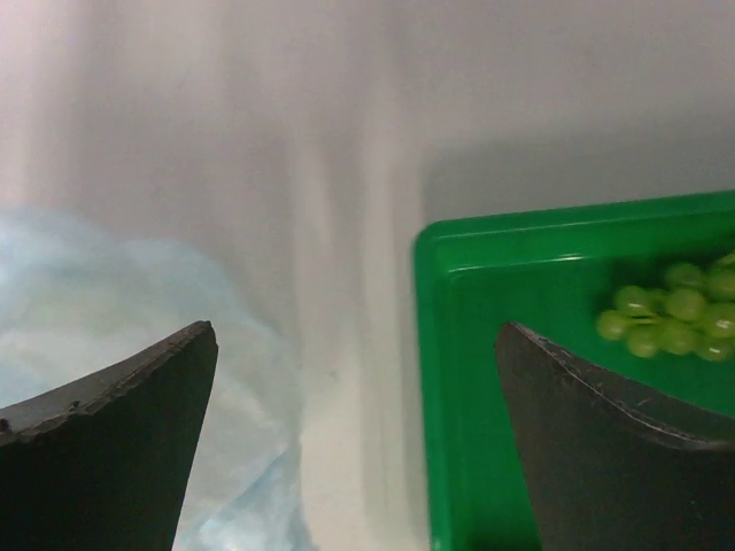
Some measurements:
(1) how far away is the spot at 219,413 from the camera in this shot
(in cm) Leave out the unit.
Solution: 33.8
(2) How far off is the spot at 330,505 from the spot at 725,443? (in cm) Leave out the unit.
Solution: 30.0
(3) How much is the distance from the spot at 387,114 to the spot at 439,210? (in cm) Leave out the unit.
Solution: 9.2
